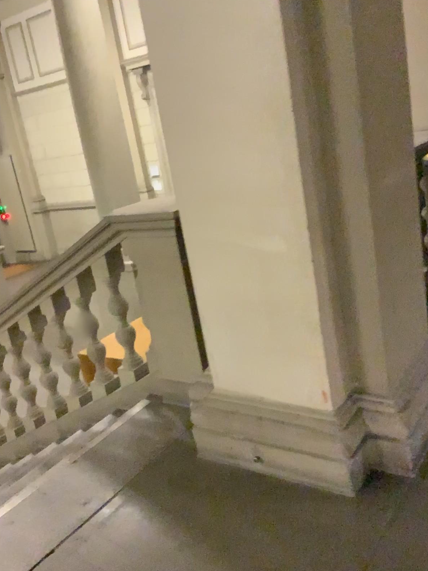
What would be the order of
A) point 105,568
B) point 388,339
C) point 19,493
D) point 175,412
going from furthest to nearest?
point 175,412 > point 19,493 > point 388,339 > point 105,568

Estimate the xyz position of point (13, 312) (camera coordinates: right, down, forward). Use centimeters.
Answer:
(-127, 17, 363)

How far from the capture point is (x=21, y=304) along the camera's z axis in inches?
141

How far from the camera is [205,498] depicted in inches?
86.6

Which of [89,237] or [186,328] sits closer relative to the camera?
[186,328]

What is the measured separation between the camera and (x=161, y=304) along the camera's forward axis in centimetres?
283

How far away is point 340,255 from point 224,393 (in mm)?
764

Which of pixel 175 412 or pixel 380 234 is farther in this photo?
pixel 175 412

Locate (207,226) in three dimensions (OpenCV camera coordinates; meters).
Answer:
(-0.02, -0.22, 2.15)

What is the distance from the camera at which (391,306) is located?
2.10 meters

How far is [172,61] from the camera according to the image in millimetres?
2001

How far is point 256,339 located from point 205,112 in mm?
858

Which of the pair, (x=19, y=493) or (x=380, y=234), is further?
(x=19, y=493)

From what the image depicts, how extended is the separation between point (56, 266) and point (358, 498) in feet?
6.70

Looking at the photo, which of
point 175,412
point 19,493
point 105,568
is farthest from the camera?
point 175,412

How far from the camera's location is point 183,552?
1948 millimetres

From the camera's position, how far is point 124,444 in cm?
264

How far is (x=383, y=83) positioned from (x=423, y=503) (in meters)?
1.45

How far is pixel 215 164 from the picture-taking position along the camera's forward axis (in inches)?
80.4

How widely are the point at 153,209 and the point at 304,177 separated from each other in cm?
96

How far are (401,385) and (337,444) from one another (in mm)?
366

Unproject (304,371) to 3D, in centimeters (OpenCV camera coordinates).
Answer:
(33, 32, 212)

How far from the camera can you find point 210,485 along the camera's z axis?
7.45 feet
